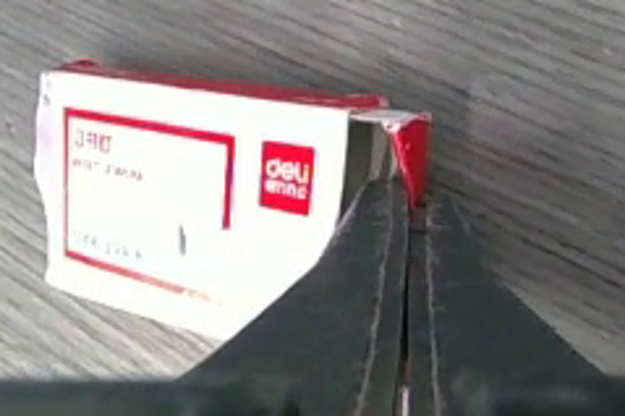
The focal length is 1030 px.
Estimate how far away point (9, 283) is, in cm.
20.9
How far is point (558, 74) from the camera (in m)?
0.141
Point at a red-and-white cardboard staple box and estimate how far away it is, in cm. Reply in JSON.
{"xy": [194, 194], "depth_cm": 15.3}
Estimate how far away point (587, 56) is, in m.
0.138
